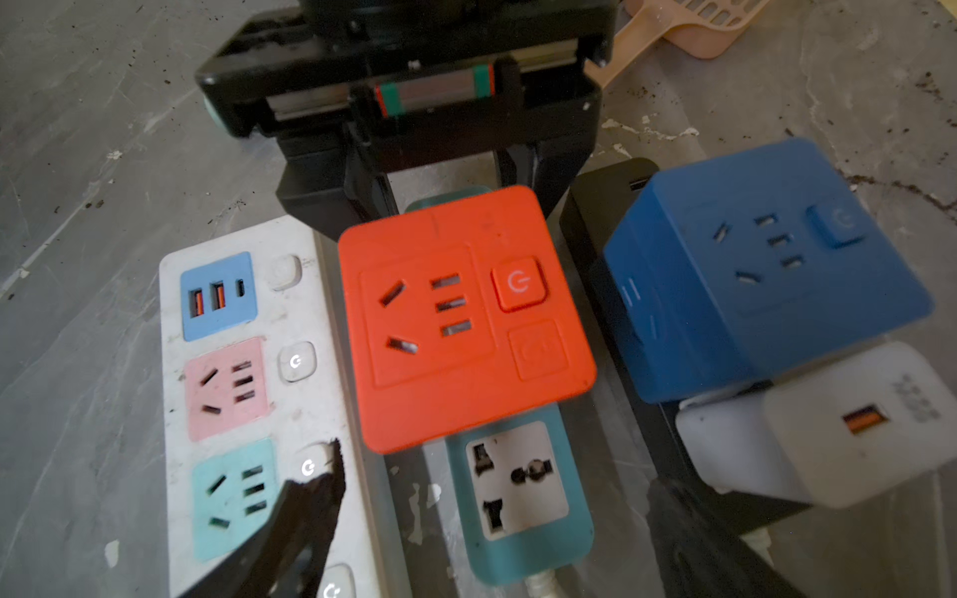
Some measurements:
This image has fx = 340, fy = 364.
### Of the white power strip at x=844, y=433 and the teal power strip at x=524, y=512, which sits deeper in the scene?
the teal power strip

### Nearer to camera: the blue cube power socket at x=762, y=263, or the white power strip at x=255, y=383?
the blue cube power socket

